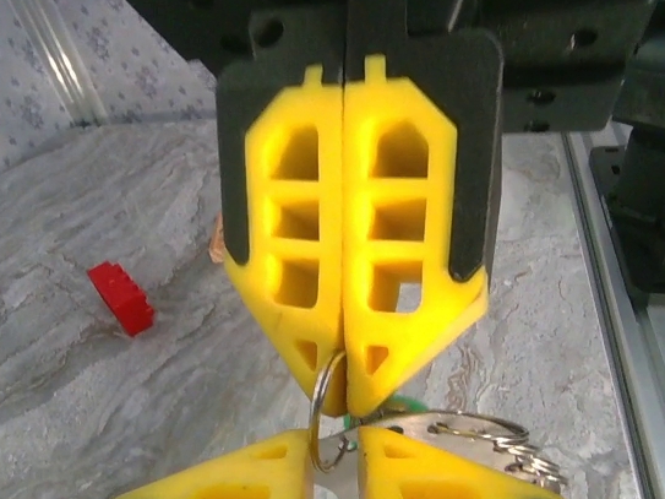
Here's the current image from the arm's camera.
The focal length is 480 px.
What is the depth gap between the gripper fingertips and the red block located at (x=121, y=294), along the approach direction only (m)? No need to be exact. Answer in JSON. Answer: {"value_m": 0.24}
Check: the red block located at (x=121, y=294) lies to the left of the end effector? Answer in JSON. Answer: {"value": true}
